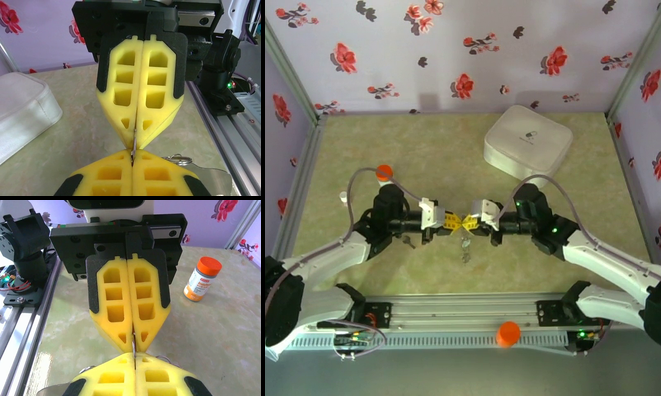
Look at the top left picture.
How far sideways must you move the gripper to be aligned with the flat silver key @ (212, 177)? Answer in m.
Close to 0.127 m to the right.
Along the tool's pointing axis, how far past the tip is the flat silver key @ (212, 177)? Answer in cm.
Something like 9.3 cm.
